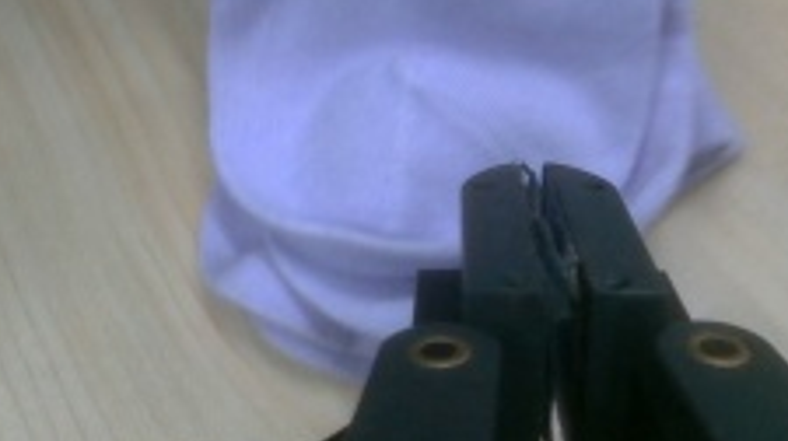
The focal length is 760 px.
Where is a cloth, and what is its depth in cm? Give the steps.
Pixel: (450, 43)
Edges: (215, 146), (693, 54)
Apparent span = √((693 − 215)² + (146 − 54)²) = 487 px
Physical span ≈ 8.4 cm
Depth = focal length × physical span ÷ apparent span = 760 × 8.4 ÷ 487 = 13.1 cm
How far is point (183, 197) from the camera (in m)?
0.152
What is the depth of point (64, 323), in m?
0.141
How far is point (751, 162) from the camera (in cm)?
15.1
